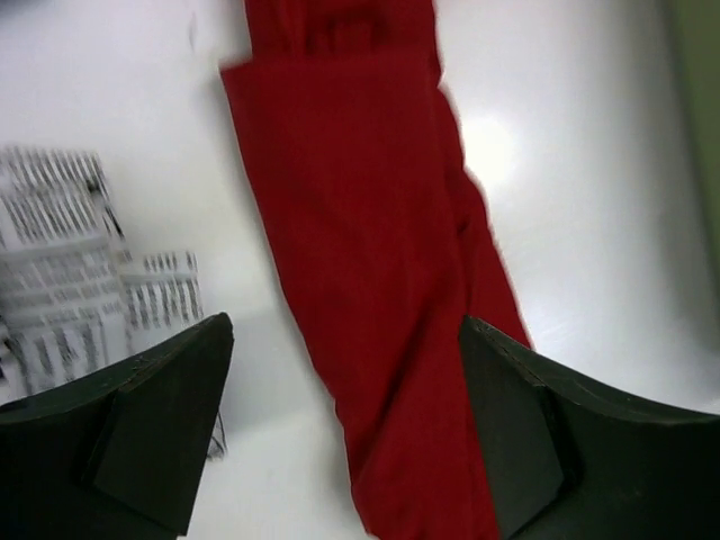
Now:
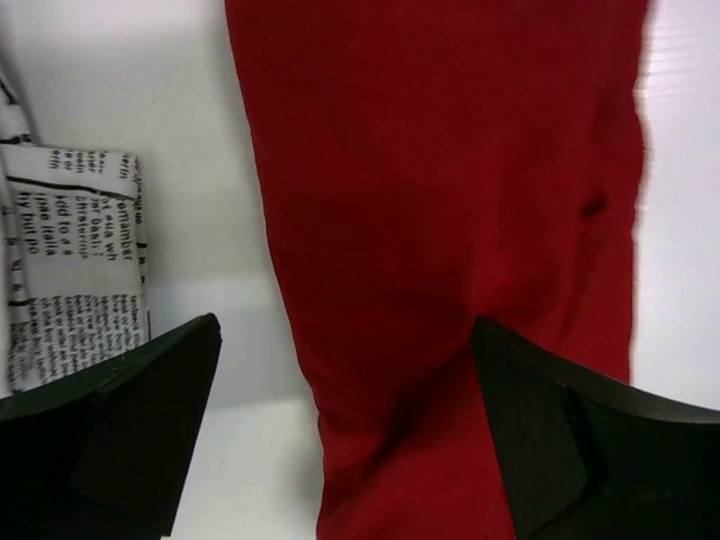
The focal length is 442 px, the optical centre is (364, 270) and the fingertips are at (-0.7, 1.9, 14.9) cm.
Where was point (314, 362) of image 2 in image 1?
[322, 359]
